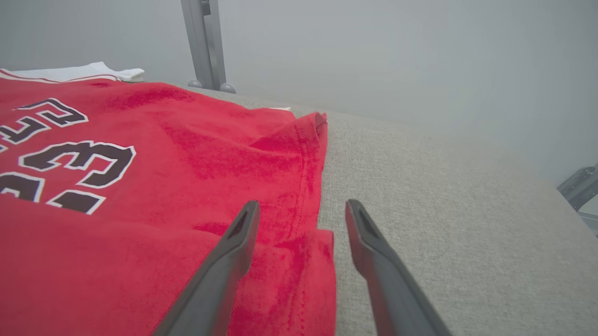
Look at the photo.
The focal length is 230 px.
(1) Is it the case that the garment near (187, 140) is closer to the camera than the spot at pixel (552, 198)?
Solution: yep
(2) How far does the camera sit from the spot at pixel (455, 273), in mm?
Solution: Its depth is about 148 millimeters.
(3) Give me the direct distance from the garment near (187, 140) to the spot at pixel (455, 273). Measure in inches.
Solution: ~8.6 inches
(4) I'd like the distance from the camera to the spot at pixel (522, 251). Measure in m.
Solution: 0.169 meters from the camera.
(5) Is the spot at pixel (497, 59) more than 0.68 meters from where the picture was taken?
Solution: nope
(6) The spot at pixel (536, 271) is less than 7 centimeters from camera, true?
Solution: nope
